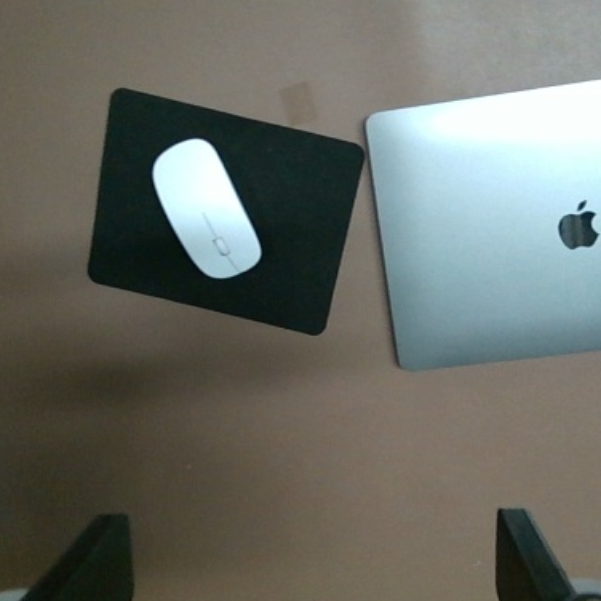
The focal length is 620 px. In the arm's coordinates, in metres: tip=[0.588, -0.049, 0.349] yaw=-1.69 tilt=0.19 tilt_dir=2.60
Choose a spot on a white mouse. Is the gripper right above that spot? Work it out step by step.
White mouse: pixel (200, 203)
Spot straight below the gripper: (376, 255)
Gap right in the picture: about -0.134 m
Gap up in the picture: about 0.047 m
Picture right, in the arm's axes = (cos(yaw), sin(yaw)) = (cos(-1.69), sin(-1.69)) = (-0.119, -0.993)
Picture up, in the arm's axes = (-sin(yaw), cos(yaw)) = (0.993, -0.119)
Move = gap right * picture right + gap up * picture up = -0.134 * (-0.119, -0.993) + 0.047 * (0.993, -0.119) = (0.063, 0.127) m
New position = tip + move = (0.588, -0.049) + (0.063, 0.127) = (0.651, 0.078) m
Distance to move = sqrt(0.063^2 + 0.127^2) = 0.142 m
Lined up (within 0.02 m)? 0.142 >= 0.02, so no
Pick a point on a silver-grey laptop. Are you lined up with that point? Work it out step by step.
Silver-grey laptop: pixel (584, 216)
Spot straight below the gripper: (376, 255)
Gap right in the picture: about 0.162 m
Gap up in the picture: about 0.030 m
Picture right, in the arm's axes = (cos(yaw), sin(yaw)) = (cos(-1.69), sin(-1.69)) = (-0.119, -0.993)
Picture up, in the arm's axes = (-sin(yaw), cos(yaw)) = (0.993, -0.119)
Move = gap right * picture right + gap up * picture up = 0.162 * (-0.119, -0.993) + 0.030 * (0.993, -0.119) = (0.011, -0.164) m
New position = tip + move = (0.588, -0.049) + (0.011, -0.164) = (0.599, -0.213) m
Distance to move = sqrt(0.011^2 + (-0.164)^2) = 0.164 m
Lined up (within 0.02 m)? 0.164 >= 0.02, so no
